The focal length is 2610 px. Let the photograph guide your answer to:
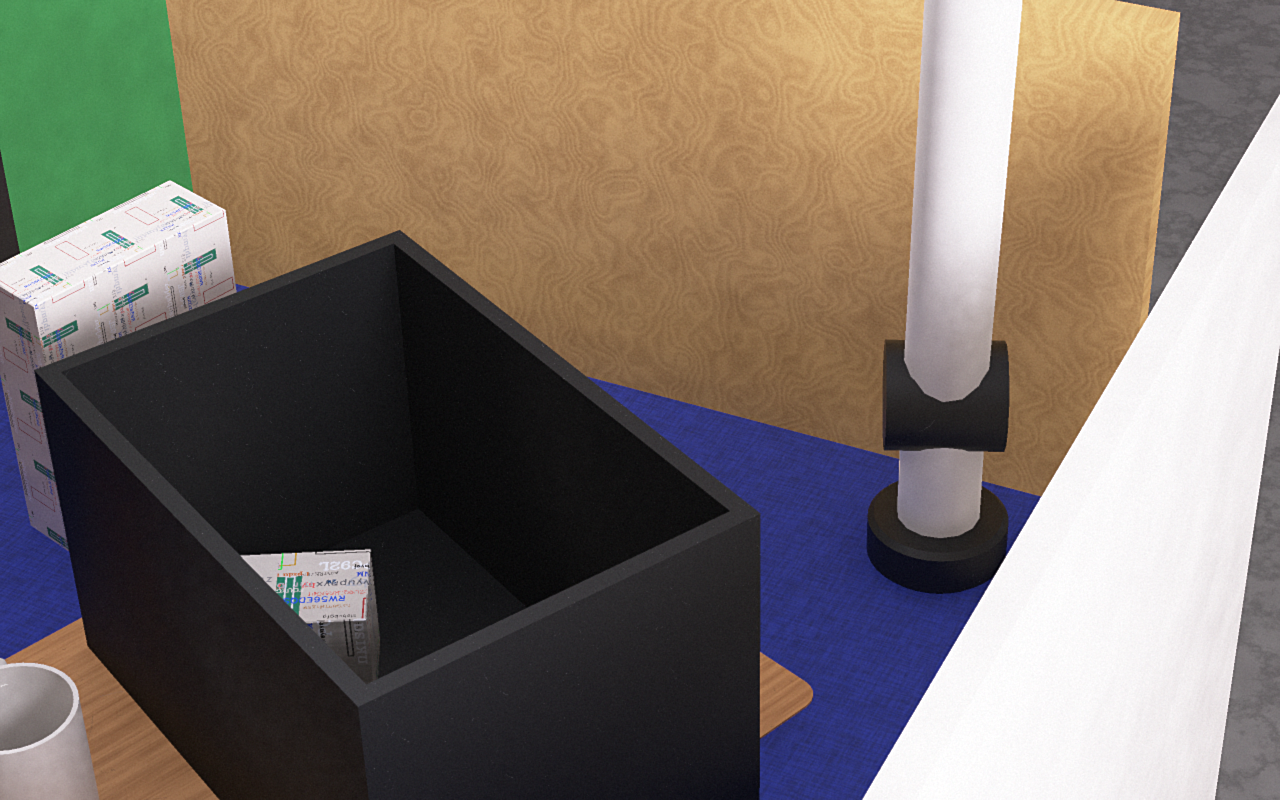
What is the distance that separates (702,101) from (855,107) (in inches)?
4.76

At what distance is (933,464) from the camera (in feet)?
5.54

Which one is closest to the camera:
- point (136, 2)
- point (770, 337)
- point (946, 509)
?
point (946, 509)

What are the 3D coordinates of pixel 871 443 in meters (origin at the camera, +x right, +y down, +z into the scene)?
(0.177, 0.033, 1.993)

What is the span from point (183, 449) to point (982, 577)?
0.53 metres

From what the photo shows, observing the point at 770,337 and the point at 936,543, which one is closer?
the point at 936,543

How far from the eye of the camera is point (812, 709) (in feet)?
5.38

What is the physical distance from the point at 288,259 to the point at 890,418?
0.69 m

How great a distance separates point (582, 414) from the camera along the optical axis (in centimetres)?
155.4

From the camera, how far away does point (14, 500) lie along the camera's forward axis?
1838mm

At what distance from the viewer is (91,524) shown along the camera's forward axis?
1.60 m

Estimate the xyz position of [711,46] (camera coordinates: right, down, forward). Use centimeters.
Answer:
(5.1, -25.2, 186.1)

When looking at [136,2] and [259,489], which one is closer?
[259,489]

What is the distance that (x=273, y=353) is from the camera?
65.68 inches

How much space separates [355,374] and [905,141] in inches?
16.67

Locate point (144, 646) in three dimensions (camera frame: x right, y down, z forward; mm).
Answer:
(-304, 151, 1598)

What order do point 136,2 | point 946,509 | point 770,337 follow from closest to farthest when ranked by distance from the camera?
point 946,509 < point 770,337 < point 136,2

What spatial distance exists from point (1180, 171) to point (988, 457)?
166.4cm

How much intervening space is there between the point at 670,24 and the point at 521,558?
0.42 metres

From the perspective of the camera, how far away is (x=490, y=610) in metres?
1.72

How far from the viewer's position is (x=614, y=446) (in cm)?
153.5

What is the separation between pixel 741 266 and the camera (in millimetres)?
1956
